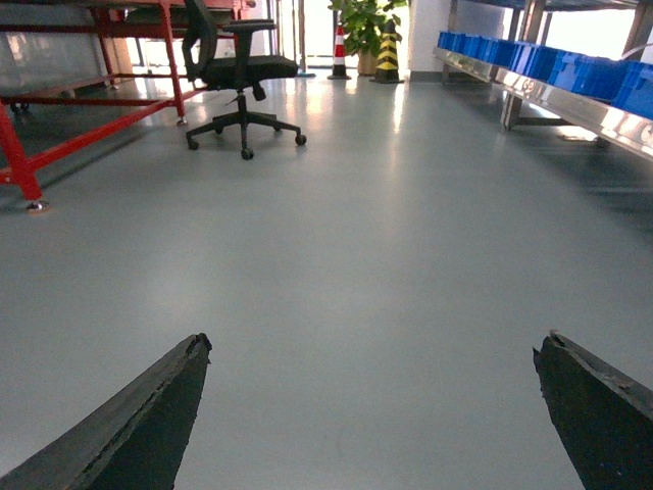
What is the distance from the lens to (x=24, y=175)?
1.476m

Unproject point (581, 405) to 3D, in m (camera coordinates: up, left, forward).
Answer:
(-0.031, -0.051, 0.083)

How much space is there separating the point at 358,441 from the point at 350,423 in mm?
40

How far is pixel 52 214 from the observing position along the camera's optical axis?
1.501m

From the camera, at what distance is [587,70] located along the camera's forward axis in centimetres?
157.7

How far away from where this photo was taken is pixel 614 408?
0.074 meters

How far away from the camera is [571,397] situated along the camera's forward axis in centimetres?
8.5

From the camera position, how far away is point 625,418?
71 mm

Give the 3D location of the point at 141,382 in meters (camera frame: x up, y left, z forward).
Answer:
(-0.026, 0.038, 0.081)

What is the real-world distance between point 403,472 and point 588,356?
0.681m

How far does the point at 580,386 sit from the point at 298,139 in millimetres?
2311

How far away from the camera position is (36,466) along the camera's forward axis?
0.063m

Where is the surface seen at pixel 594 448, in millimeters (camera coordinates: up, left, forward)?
(-39, -52, 80)

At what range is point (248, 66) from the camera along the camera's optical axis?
1968 millimetres

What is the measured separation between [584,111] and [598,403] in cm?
181.6

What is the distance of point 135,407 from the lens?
7.4 cm
